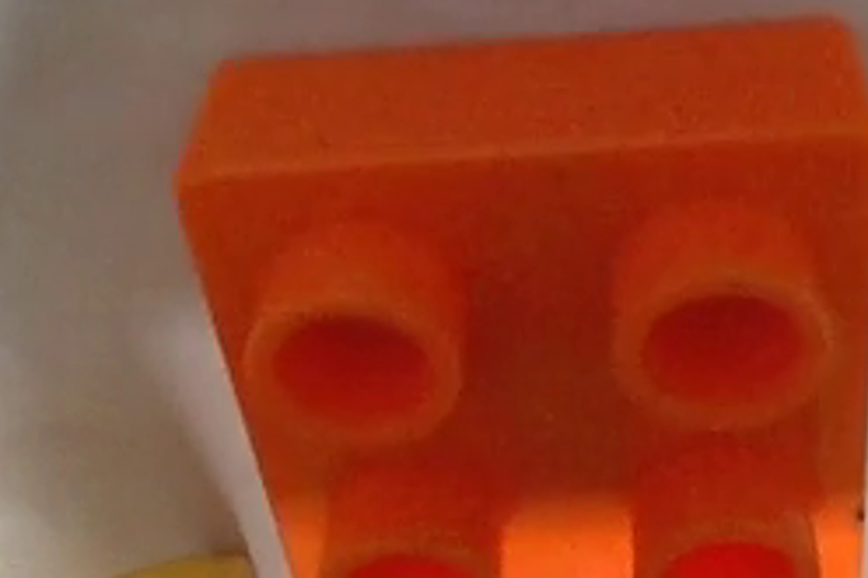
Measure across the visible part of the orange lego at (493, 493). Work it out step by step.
True span ≈ 3.0 cm
Opposite edges: (275, 509), (862, 468)
Apparent span = √((862 − 275)² + (509 − 468)²) = 588 px
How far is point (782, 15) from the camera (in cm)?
6.7
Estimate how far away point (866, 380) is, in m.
0.067
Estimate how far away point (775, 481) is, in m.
0.066
